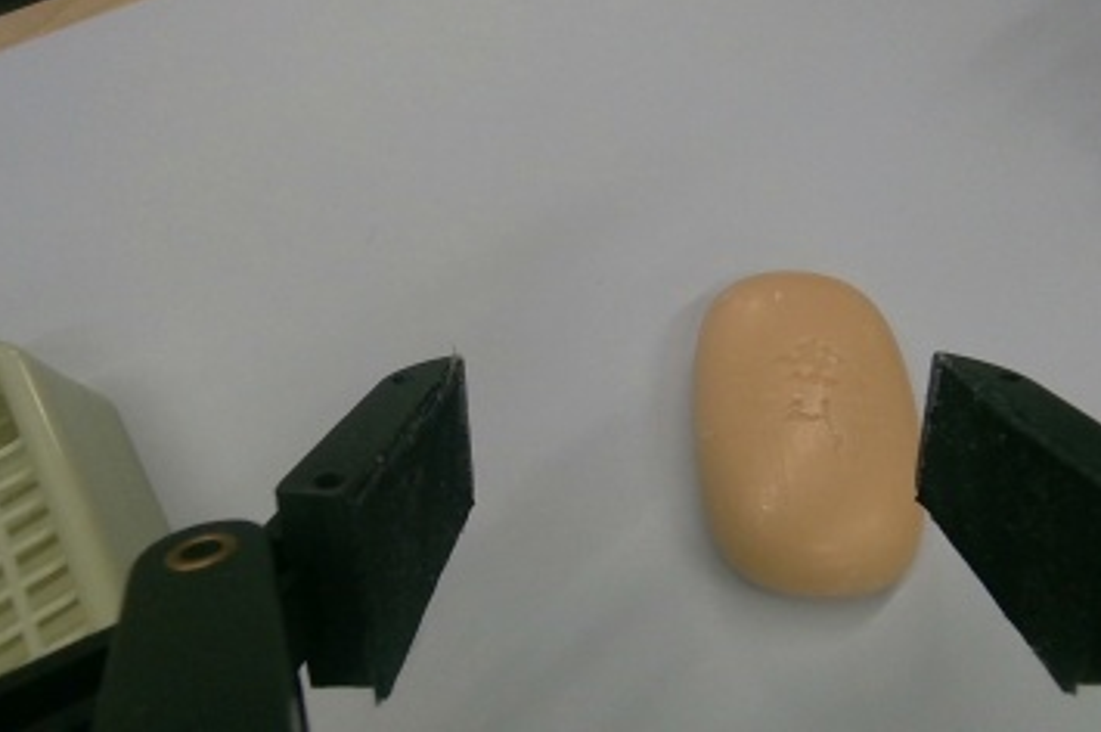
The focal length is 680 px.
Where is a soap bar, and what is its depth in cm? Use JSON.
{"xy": [807, 414], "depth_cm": 16.6}
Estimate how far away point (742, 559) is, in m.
0.158
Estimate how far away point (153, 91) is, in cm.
27.0
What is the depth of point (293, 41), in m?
0.285
